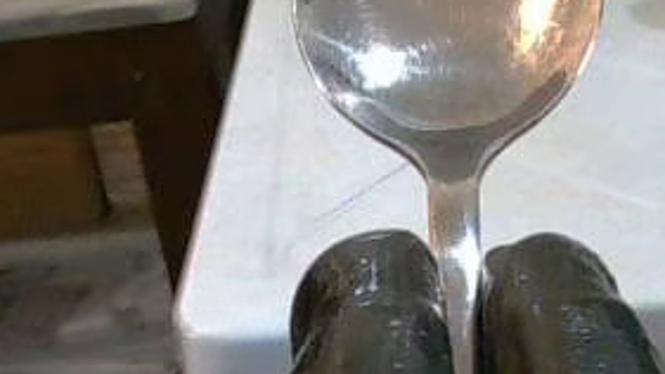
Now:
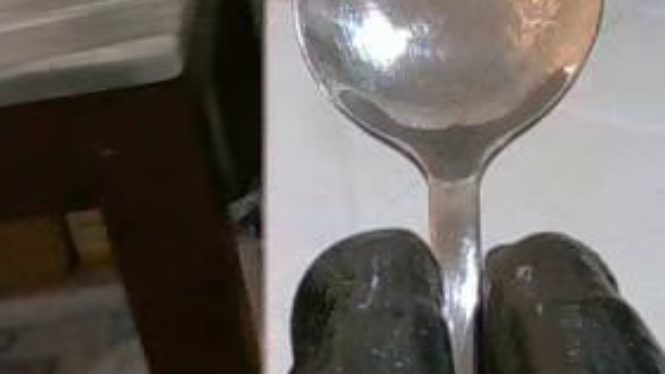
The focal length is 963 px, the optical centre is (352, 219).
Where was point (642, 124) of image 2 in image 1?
hidden
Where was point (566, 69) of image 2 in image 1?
moved
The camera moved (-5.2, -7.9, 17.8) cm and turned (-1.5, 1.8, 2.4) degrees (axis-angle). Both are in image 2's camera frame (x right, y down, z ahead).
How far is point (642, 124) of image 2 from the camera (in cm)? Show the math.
Same point in image 1: hidden, so can't triangulate
Estimated depth ≈ 32.1 cm
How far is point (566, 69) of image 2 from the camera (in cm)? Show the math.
Same point in image 1: it moved, so can't triangulate
Estimated depth ≈ 11.9 cm
